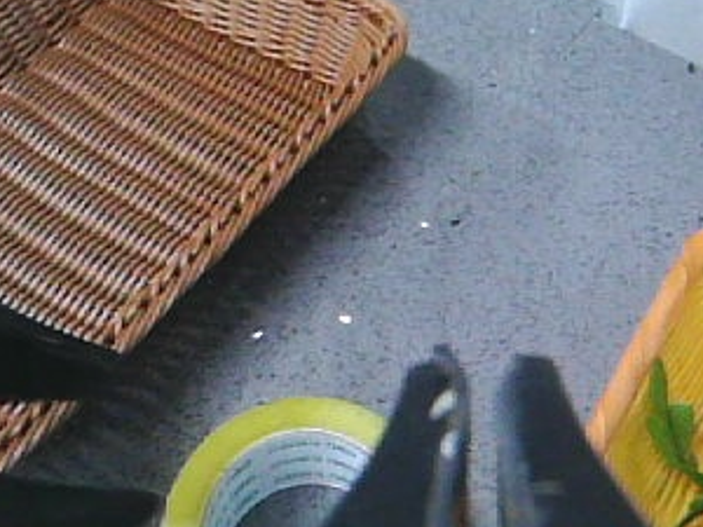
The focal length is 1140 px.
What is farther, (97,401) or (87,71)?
(87,71)

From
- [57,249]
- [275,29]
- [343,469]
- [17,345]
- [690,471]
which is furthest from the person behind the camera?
[275,29]

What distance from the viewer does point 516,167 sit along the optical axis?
640 mm

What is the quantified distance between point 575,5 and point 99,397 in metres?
0.37

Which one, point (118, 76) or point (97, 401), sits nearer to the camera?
point (97, 401)

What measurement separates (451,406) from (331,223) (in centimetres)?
52.2

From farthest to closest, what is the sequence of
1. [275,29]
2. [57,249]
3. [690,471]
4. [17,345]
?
[275,29], [57,249], [690,471], [17,345]

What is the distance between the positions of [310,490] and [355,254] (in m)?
0.13

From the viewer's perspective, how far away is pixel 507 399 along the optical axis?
10.6 centimetres

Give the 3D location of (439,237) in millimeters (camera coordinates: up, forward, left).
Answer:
(14, 614, -47)

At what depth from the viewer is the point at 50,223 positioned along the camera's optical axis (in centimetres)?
61.3

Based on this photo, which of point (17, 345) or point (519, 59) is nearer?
point (17, 345)

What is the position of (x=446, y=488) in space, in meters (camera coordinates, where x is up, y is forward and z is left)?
(-0.017, 0.089, -0.007)

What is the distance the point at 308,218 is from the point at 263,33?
12.5cm

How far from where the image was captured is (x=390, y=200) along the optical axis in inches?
24.77

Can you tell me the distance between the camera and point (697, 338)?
1.714ft

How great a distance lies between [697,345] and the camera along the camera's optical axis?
52.3 cm

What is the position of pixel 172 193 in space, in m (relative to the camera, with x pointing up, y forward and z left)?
(0.038, 0.621, 0.094)

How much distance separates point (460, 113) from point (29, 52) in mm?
254

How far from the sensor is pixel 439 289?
59.6 cm

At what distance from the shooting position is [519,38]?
2.294 feet

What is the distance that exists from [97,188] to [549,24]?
29.2 centimetres

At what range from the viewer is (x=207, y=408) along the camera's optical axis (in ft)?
1.85
